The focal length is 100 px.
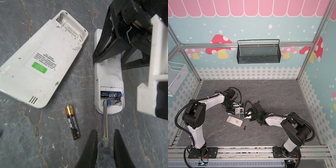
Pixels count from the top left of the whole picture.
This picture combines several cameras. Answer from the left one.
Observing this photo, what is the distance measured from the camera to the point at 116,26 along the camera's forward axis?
10.6 cm

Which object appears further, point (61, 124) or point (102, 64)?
point (102, 64)

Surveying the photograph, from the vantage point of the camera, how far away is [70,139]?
0.148 meters

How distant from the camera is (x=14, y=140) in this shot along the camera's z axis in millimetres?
127

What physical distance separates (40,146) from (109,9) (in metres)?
0.181

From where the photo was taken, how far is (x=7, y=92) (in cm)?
11.7

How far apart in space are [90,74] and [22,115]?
0.103 m

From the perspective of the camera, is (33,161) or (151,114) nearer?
(151,114)

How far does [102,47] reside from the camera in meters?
0.156

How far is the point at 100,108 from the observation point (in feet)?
0.535

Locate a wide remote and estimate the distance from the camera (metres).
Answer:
[38, 60], 0.134 metres

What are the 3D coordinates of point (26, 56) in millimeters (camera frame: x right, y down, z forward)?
(-62, -30, 130)

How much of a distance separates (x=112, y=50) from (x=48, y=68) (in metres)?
0.082

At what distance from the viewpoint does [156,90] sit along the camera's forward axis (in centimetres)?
8.2

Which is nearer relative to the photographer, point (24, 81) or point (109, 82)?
point (24, 81)

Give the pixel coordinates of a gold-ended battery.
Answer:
(72, 122)

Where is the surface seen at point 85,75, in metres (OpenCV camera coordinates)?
(0.004, -0.015, 0.176)

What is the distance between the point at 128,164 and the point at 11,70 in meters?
0.130

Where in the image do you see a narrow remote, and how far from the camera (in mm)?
(108,80), 170 mm

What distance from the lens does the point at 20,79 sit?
0.405 feet
